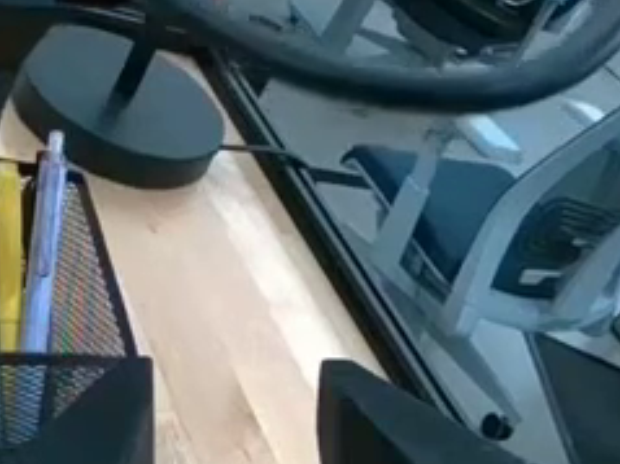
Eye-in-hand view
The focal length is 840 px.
Prompt: Does the spot at (252, 151) appear closer to the camera than the spot at (141, 123) in this picture?
A) No
B) Yes
Response: A)

Prompt: Find the distance between the spot at (252, 151) and the spot at (297, 107).
A) 34 cm
B) 118 cm
C) 64 cm
D) 220 cm
Response: D)

Prompt: For this image, determine the depth of the spot at (574, 379).
A) 1590 cm
B) 445 cm
C) 235 cm
D) 841 cm
Response: C)

Prompt: Give me the range from the camera to the spot at (574, 454).
A) 371 cm
B) 209 cm
Response: B)

